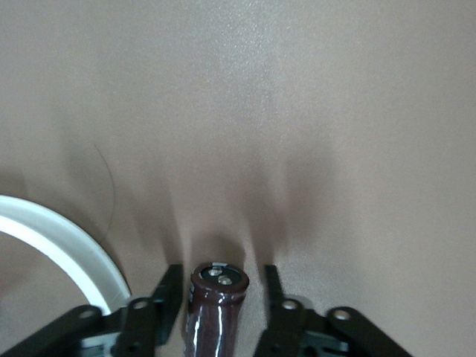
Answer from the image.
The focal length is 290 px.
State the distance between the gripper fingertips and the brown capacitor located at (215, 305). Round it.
Roughly 3 cm.

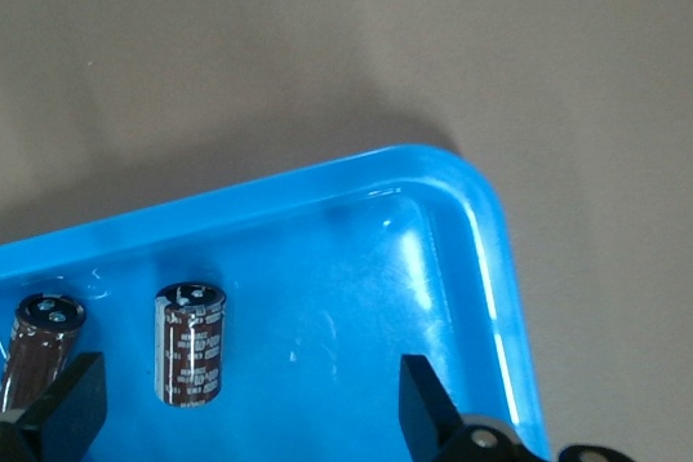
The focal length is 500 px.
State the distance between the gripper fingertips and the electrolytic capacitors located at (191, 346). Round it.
Roughly 5 cm.

